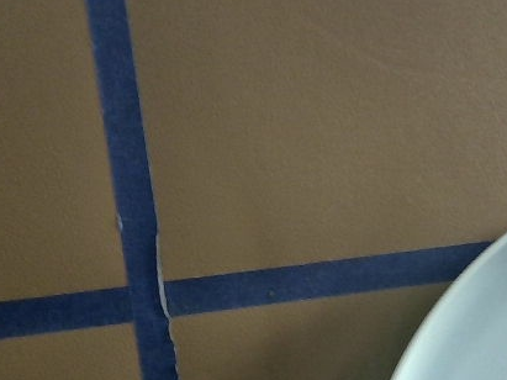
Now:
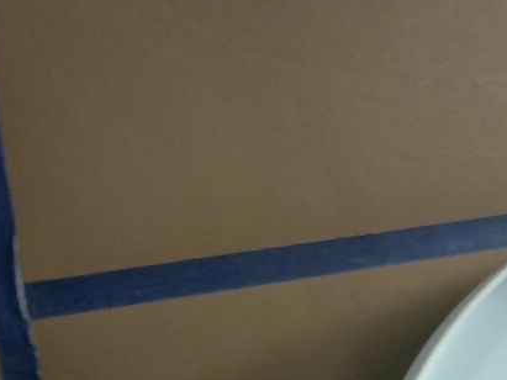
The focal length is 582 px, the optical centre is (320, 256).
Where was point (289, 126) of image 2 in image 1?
[418, 133]
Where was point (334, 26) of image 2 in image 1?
[464, 35]
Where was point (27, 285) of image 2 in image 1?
[167, 283]
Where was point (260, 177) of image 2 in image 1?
[389, 182]
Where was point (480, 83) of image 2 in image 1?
out of view
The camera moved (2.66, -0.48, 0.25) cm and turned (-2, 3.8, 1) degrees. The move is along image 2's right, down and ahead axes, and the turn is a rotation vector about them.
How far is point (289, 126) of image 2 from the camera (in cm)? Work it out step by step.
Match in image 1: (418, 133)
Lens distortion: small
Corrected for the turn = (418, 133) rotated by (2, -3.8, -1) degrees = (377, 111)
Parallax in x = 377 − 289 = 88 px
Pixels from centre = 377 − 320 = 57 px
Depth = (focal length × move right − pixels from centre × move ahead) ÷ parallax = (582 × 2.66 − 57 × 0.25) ÷ 88 = (1548.12 − 14.25) ÷ 88 = 1533.87 ÷ 88 = 17.4 cm
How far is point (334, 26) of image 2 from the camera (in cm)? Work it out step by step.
Match in image 1: (464, 35)
Lens distortion: small
Corrected for the turn = (464, 35) rotated by (2, -3.8, -1) degrees = (421, 13)
Parallax in x = 421 − 334 = 87 px
Pixels from centre = 421 − 320 = 101 px
Depth = (focal length × move right − pixels from centre × move ahead) ÷ parallax = (582 × 2.66 − 101 × 0.25) ÷ 87 = (1548.12 − 25.25) ÷ 87 = 1522.87 ÷ 87 = 17.5 cm
